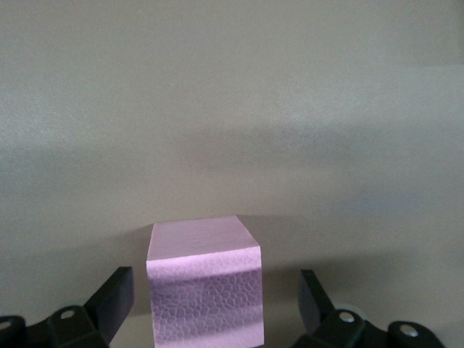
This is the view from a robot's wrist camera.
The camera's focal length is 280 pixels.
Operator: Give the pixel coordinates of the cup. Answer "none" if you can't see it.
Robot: none
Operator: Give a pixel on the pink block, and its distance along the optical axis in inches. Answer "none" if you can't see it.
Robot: (204, 286), 5.4 inches
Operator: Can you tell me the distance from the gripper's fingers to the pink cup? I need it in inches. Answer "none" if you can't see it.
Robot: none
